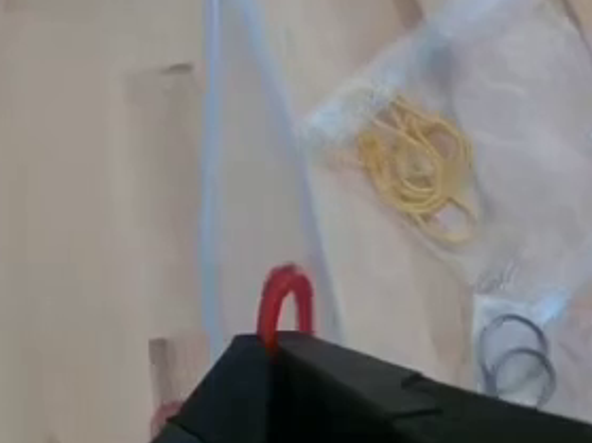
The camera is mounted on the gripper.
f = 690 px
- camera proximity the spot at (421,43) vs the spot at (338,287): The spot at (338,287)
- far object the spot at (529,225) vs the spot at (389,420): The spot at (529,225)
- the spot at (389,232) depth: 13.9 in
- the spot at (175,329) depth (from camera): 12.8 in
